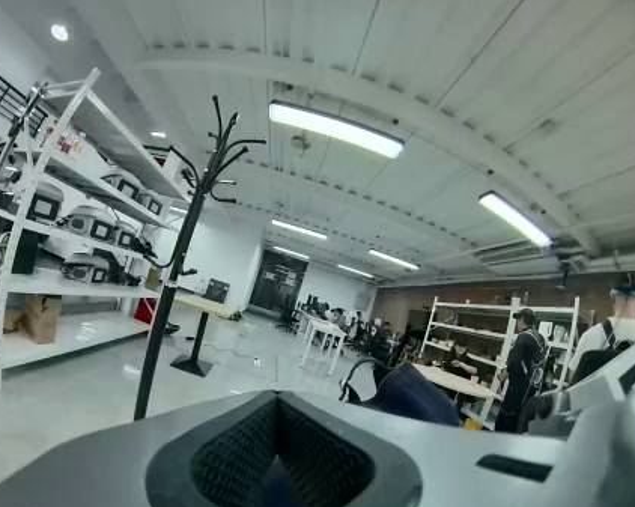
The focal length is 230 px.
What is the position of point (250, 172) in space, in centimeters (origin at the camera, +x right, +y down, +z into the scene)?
(-102.9, -132.6, 347.4)

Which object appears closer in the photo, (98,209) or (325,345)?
(98,209)

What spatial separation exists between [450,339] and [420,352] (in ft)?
2.295

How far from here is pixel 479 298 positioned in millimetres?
4383

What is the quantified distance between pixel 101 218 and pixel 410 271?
6266mm

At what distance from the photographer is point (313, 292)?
5740 mm

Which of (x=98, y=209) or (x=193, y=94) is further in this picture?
(x=193, y=94)

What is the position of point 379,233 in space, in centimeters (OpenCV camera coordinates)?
(129.4, -41.2, 478.2)

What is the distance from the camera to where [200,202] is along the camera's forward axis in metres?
0.779

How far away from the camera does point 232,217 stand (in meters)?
5.456

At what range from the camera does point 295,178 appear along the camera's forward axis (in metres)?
3.537

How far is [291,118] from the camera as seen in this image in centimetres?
182.2

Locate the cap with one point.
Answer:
(417, 393)

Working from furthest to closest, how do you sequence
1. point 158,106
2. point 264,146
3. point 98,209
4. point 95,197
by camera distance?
point 264,146, point 158,106, point 95,197, point 98,209

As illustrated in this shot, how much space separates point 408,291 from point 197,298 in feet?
17.548

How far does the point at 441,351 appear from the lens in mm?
4444

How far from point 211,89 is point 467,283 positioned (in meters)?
5.773

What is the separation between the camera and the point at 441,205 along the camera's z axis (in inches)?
123.73
